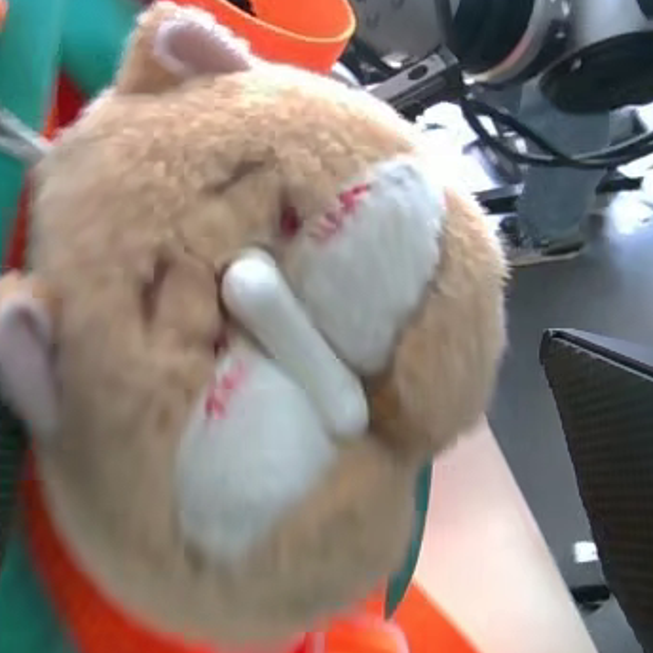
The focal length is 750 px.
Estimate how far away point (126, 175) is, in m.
0.09
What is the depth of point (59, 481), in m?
0.09
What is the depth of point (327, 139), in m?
0.09
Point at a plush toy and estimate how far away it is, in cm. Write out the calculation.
Position in the image: (247, 331)
Opposite edges: (97, 587), (367, 93)
Span in the image = sqrt((367 - 97)^2 + (587 - 93)^2) = 563 px
True span ≈ 7.0 cm
Depth = focal length * true span / span in the image = 750 * 7.0 / 563 = 9.3 cm
